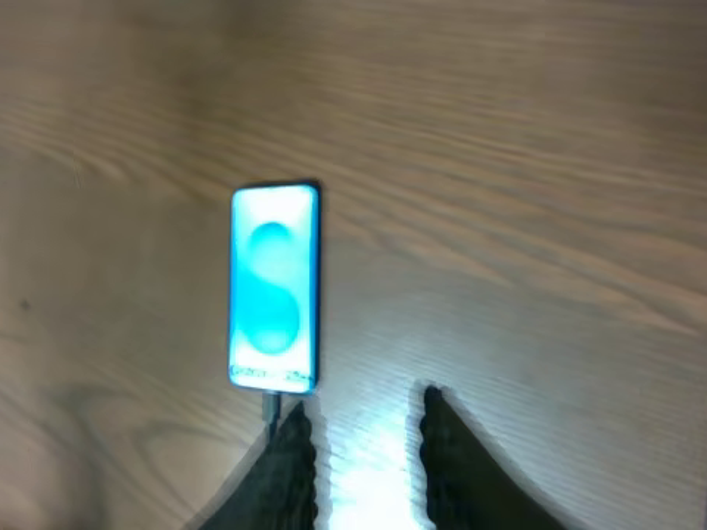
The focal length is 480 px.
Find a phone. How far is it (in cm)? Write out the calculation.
Location: (276, 208)
Opposite edges: (272, 390), (276, 183)
Apparent span = sqrt((276 - 272)^2 + (390 - 183)^2) = 207 px
Actual span: about 15.9 cm
Distance = focal length * actual span / apparent span = 480 * 15.9 / 207 = 36.9 cm
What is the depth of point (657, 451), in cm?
27.8
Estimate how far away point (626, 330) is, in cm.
28.7
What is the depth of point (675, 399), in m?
0.276
